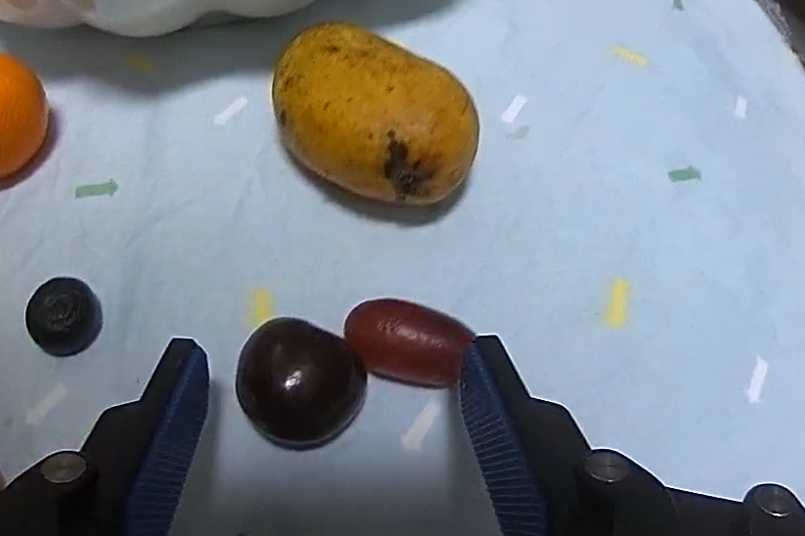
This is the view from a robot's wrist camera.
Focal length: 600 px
[request] If something were placed exactly halfway between the dark plum and the dark berry, would it appear to the right of the dark plum?
[reply] No
[request] Which direction, right or left from the camera's perspective, does the dark berry travel if someone pushes it directly toward the red oblong fruit at (408, 340)?
[reply] Right
